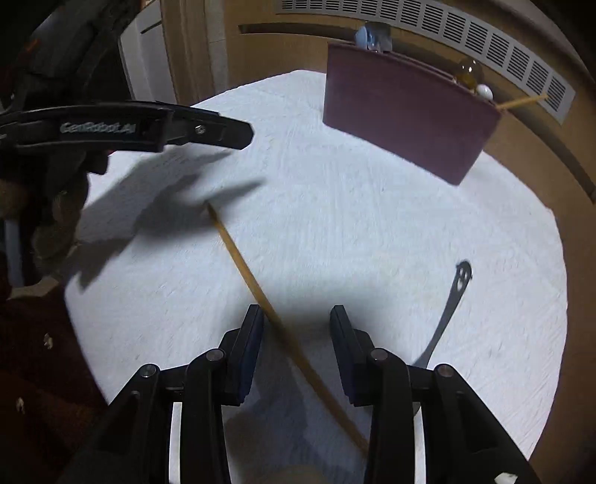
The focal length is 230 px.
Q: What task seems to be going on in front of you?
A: Utensils on the table seem to be getting picked up and put into the box.
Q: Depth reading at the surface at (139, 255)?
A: 0.135 m.
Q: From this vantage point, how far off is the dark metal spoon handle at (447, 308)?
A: 0.124 m.
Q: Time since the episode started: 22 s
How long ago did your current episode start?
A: Your current episode started 22 seconds ago.
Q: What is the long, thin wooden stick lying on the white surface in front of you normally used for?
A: picking up food
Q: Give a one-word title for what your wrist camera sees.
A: Tabletop
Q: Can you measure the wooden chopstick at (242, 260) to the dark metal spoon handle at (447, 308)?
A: 0.137 m.
